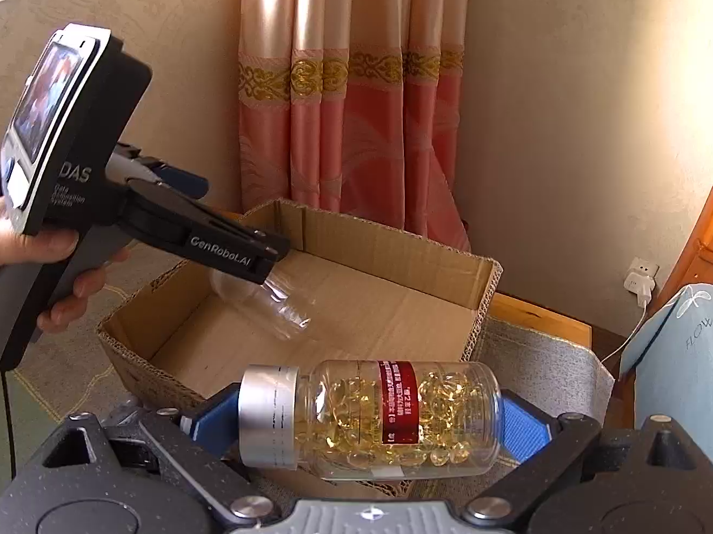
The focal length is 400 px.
[request] The jar at column 347, row 420: how wide? Give it in m.
[reply] ~0.038 meters
[request] What distance is the box from the camera at? Give it in m.
[reply] ~0.413 meters
